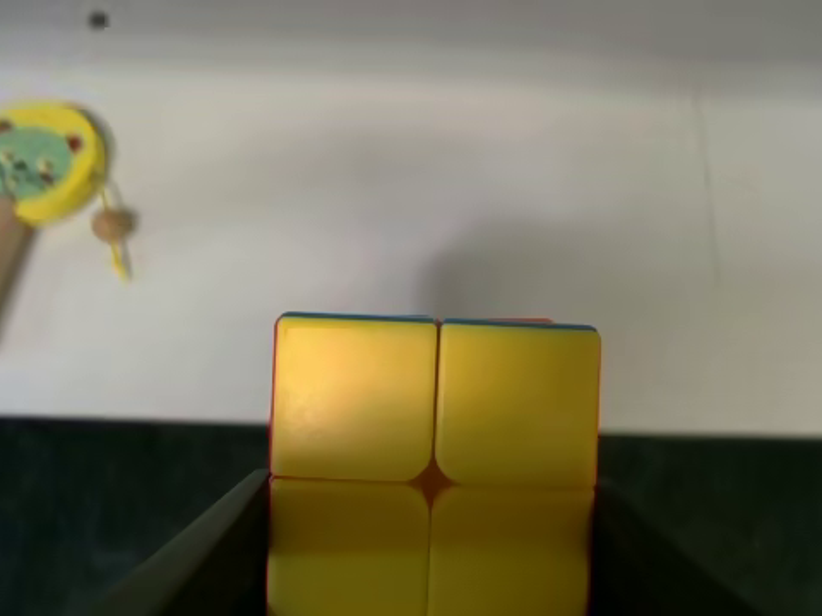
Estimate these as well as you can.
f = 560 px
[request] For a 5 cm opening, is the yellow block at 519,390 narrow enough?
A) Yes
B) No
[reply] A) Yes
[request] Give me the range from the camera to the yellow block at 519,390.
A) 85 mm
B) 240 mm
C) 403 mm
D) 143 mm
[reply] A) 85 mm
